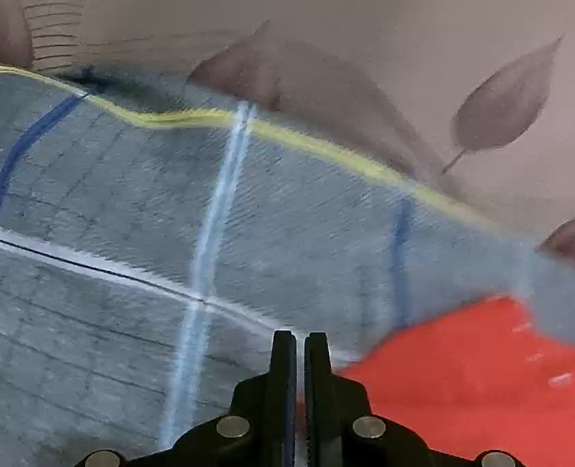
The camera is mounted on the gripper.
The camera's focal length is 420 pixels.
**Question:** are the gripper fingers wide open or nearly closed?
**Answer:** Nearly closed

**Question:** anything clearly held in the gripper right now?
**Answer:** No, nothing is clearly gripped; the fingertips are right by the red item.

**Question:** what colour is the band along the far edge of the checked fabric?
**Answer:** Yellow

**Question:** quick q: the point at (1,300) under 28 centimetres from the cam? Answer yes or no.
**Answer:** yes

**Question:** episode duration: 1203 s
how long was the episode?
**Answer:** The episode lasted 1203 s.

